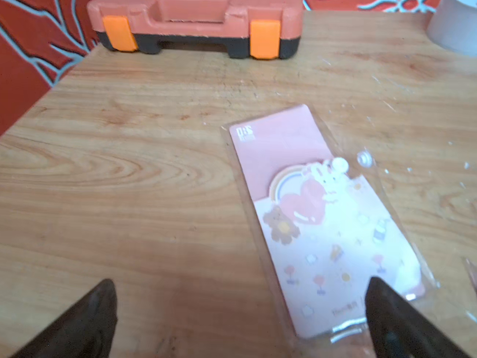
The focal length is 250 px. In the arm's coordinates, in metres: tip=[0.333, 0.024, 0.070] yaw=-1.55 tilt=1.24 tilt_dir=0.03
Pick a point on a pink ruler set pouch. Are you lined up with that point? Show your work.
Pink ruler set pouch: pixel (333, 236)
Spot straight below the gripper: (243, 326)
Gap right in the image ~ 0.060 m
Gap up in the image ~ 0.045 m
Image right, in the arm's axes = (cos(yaw), sin(yaw)) = (cos(-1.55), sin(-1.55)) = (0.021, -1.000)
Image up, in the arm's axes = (-sin(yaw), cos(yaw)) = (1.000, 0.021)
Move = gap right * image right + gap up * image up = 0.060 * (0.021, -1.000) + 0.045 * (1.000, 0.021) = (0.046, -0.059) m
Target = tip + move = (0.333, 0.024) + (0.046, -0.059) = (0.379, -0.035) m
Length of the move = sqrt(0.046**2 + (-0.059)**2) = 0.075 m
Lined up (within 0.02 m)? 0.075 >= 0.02, so no
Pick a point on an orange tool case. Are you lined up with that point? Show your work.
Orange tool case: pixel (235, 5)
Spot straight below the gripper: (243, 326)
Gap right in the image ~ -0.001 m
Gap up in the image ~ 0.276 m
Image right, in the arm's axes = (cos(yaw), sin(yaw)) = (cos(-1.55), sin(-1.55)) = (0.021, -1.000)
Image up, in the arm's axes = (-sin(yaw), cos(yaw)) = (1.000, 0.021)
Move = gap right * image right + gap up * image up = -0.001 * (0.021, -1.000) + 0.276 * (1.000, 0.021) = (0.276, 0.007) m
Target = tip + move = (0.333, 0.024) + (0.276, 0.007) = (0.609, 0.031) m
Length of the move = sqrt(0.276**2 + 0.007**2) = 0.276 m
Lined up (within 0.02 m)? 0.276 >= 0.02, so no
